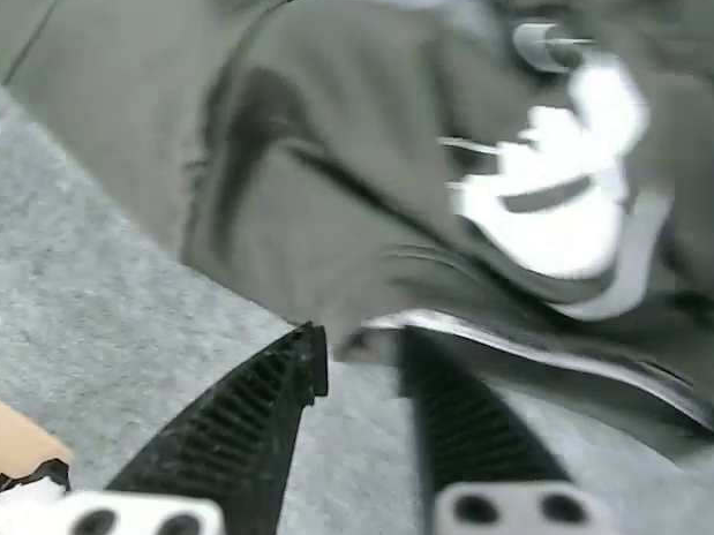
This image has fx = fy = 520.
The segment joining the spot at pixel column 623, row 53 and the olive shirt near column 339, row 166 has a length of 0.097 meters.
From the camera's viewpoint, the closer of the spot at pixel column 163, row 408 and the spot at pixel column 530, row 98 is the spot at pixel column 530, row 98.
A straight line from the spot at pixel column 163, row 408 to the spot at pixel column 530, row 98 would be 0.186 meters long.
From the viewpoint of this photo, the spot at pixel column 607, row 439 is 0.217 meters away.
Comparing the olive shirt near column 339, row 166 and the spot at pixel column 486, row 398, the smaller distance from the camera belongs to the spot at pixel column 486, row 398.
